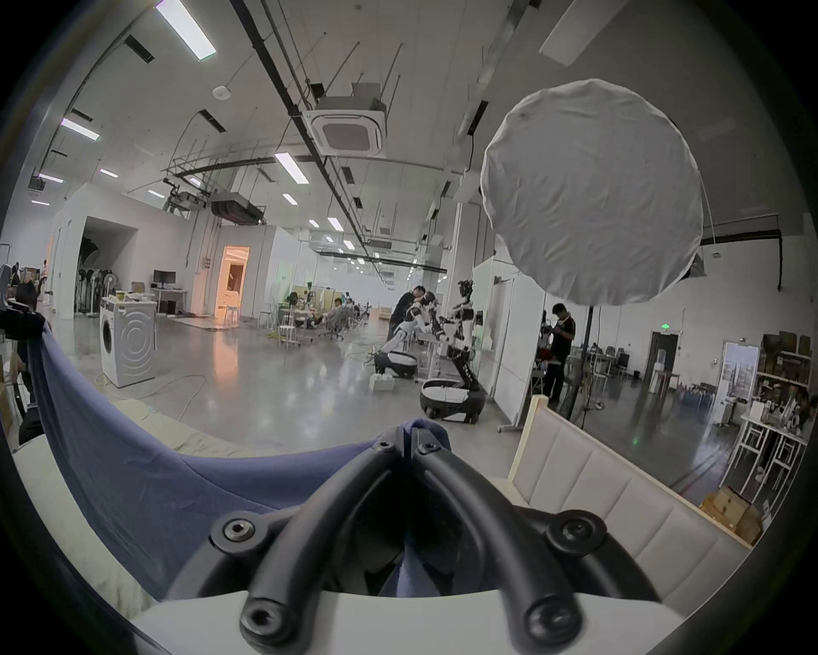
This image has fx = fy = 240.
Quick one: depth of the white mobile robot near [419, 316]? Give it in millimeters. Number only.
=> 3724
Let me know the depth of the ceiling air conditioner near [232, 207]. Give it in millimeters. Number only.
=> 4805
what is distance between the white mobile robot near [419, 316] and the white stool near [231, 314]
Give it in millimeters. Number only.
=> 5201
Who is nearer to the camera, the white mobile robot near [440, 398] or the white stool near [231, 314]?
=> white mobile robot
